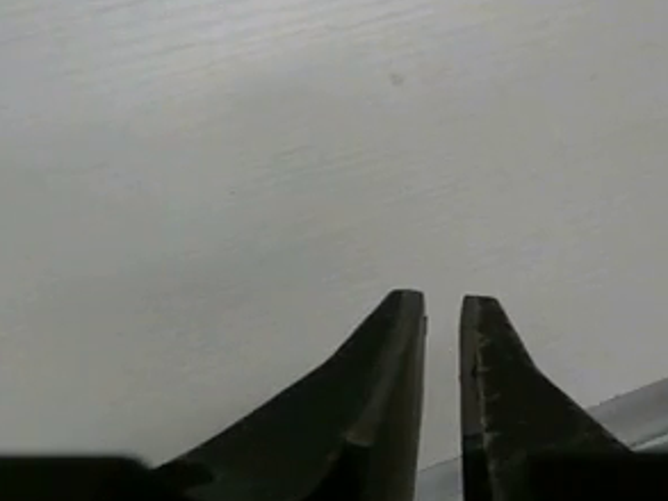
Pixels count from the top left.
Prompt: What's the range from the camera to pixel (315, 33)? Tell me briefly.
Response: Estimated at 28.7 cm.

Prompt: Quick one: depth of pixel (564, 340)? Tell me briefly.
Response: About 31.0 cm from the camera.

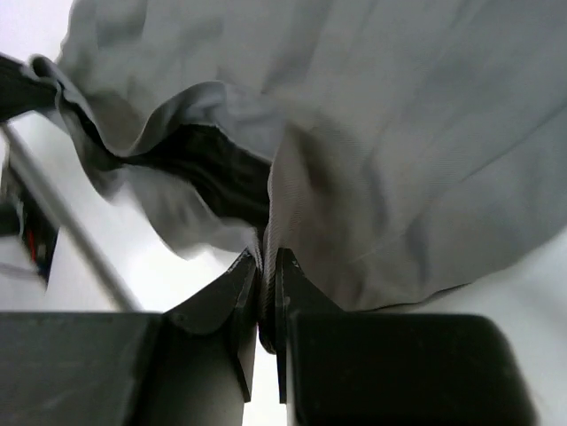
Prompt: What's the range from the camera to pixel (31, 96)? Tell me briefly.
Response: Estimated at 26.9 cm.

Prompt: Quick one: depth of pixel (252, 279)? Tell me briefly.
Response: About 10.7 cm from the camera.

